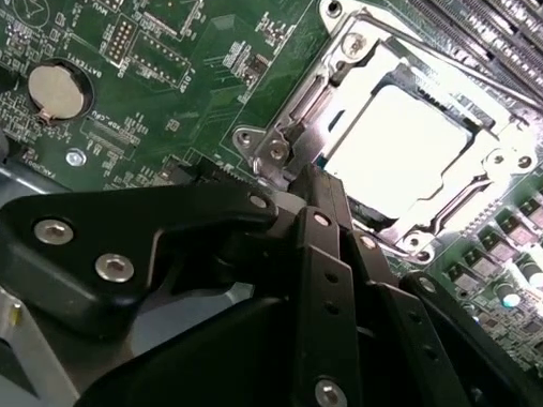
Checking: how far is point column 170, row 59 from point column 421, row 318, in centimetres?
12.0
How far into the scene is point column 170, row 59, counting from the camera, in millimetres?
154
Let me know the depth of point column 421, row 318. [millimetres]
94
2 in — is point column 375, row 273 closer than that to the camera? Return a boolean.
False
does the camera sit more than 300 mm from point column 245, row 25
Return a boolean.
False
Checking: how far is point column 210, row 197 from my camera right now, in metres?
0.108
